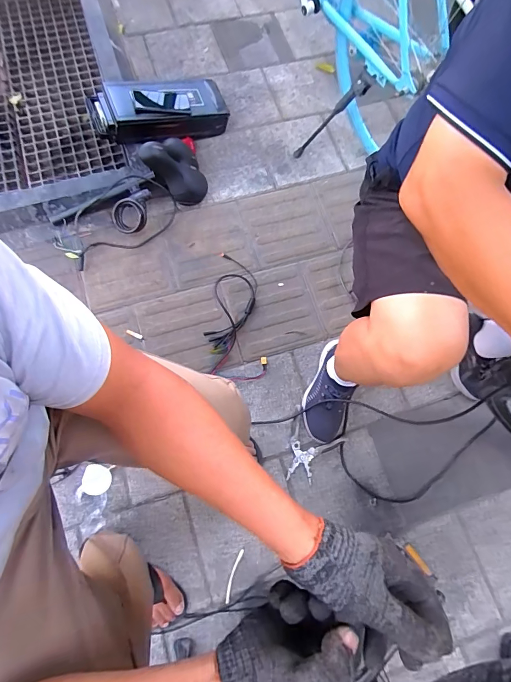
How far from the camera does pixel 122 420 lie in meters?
0.368

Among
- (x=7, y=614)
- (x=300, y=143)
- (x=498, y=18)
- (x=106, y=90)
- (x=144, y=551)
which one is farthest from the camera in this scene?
(x=300, y=143)

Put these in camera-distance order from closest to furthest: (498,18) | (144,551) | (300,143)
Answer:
(498,18) → (144,551) → (300,143)

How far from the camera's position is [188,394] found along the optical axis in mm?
396

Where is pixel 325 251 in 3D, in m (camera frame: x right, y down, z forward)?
(0.207, -0.273, 1.085)

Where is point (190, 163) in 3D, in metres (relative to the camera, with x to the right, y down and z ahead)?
(-0.187, -0.511, 0.996)

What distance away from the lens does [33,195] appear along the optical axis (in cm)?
94.2

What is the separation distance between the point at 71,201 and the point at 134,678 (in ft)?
3.356

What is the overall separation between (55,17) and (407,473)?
1878 mm

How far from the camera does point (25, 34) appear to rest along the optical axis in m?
1.143

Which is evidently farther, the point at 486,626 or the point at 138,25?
the point at 138,25

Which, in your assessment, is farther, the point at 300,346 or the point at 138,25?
the point at 138,25

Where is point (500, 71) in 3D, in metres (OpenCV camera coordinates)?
(0.221, -0.245, 0.325)

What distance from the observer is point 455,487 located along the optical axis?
973 mm

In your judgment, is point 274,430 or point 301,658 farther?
point 274,430

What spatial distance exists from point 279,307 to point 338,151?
0.577 meters

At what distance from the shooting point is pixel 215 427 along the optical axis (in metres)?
0.393

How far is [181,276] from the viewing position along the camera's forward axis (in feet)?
3.308

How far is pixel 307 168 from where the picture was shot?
1134 millimetres

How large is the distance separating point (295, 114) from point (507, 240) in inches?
42.36

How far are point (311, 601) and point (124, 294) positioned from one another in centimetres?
83.2

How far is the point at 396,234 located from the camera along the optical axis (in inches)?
23.00

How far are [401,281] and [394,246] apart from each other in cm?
7.4
